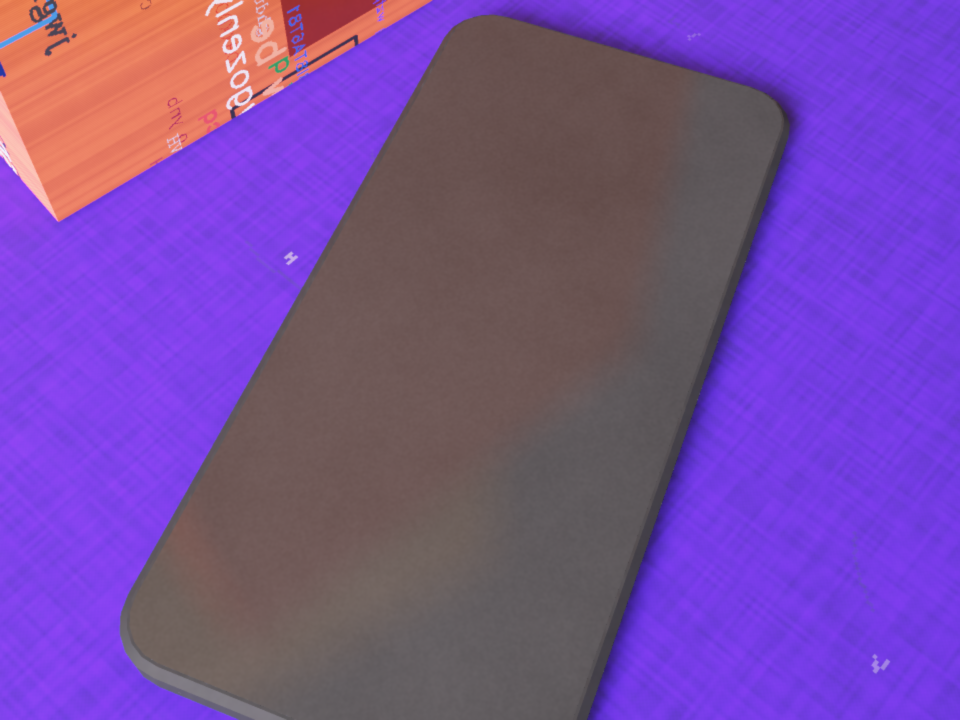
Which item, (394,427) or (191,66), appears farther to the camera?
(191,66)

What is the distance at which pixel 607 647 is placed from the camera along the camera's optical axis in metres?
0.199

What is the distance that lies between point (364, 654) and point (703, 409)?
0.254 feet

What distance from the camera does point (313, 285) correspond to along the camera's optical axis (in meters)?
0.234

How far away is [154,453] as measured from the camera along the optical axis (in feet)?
0.736

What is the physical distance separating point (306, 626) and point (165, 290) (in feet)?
0.256

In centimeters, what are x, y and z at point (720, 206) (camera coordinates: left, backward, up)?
(-4.7, -24.5, 3.0)

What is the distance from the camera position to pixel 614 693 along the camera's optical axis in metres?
0.203

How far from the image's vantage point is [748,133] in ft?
0.835

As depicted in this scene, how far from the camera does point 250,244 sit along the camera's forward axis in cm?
24.9

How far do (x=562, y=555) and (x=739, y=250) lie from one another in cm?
7.2

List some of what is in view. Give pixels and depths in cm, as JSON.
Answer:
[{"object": "phone", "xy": [469, 397], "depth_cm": 22.2}]

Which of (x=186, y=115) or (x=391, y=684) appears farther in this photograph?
(x=186, y=115)

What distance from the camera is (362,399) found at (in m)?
0.221

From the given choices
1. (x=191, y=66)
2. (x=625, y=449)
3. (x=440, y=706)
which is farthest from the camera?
(x=191, y=66)

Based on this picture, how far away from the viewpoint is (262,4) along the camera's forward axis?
248 millimetres

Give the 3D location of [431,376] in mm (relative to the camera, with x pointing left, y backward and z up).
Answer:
(9, -224, -3)

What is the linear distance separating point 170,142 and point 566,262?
0.282 feet
